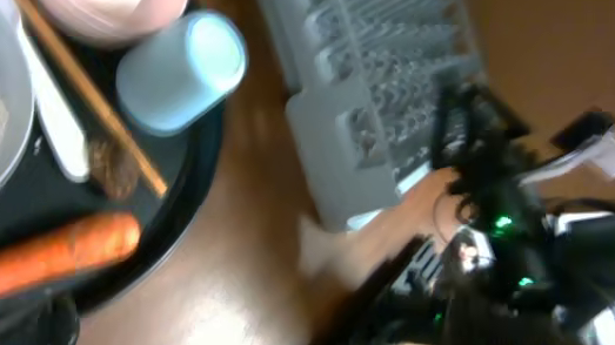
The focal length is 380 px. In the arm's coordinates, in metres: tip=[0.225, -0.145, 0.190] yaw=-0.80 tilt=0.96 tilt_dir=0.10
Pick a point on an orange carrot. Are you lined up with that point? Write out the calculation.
Orange carrot: pixel (92, 243)
Spot straight below the gripper: (56, 281)
Offset right in the picture ≈ 0.016 m
Offset up in the picture ≈ 0.024 m
Picture right, in the arm's axes = (cos(yaw), sin(yaw)) = (cos(-0.80), sin(-0.80)) = (0.697, -0.717)
Picture up, in the arm's axes = (-sin(yaw), cos(yaw)) = (0.717, 0.697)
Move = offset right × picture right + offset up × picture up = 0.016 × (0.697, -0.717) + 0.024 × (0.717, 0.697) = (0.028, 0.005) m
Goal = tip + move = (0.225, -0.145) + (0.028, 0.005) = (0.253, -0.140) m
Distance to move = √(0.028² + 0.005²) = 0.028 m
Lined up (within 0.02 m)? 0.028 ≥ 0.02, so no
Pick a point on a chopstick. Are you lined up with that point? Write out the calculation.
Chopstick: pixel (55, 47)
Spot straight below the gripper: (56, 281)
Offset right in the picture ≈ -0.017 m
Offset up in the picture ≈ 0.160 m
Picture right, in the arm's axes = (cos(yaw), sin(yaw)) = (cos(-0.80), sin(-0.80)) = (0.697, -0.717)
Picture up, in the arm's axes = (-sin(yaw), cos(yaw)) = (0.717, 0.697)
Move = offset right × picture right + offset up × picture up = -0.017 × (0.697, -0.717) + 0.160 × (0.717, 0.697) = (0.103, 0.124) m
Goal = tip + move = (0.225, -0.145) + (0.103, 0.124) = (0.328, -0.021) m
Distance to move = √(0.103² + 0.124²) = 0.161 m
Lined up (within 0.02 m)? 0.161 ≥ 0.02, so no
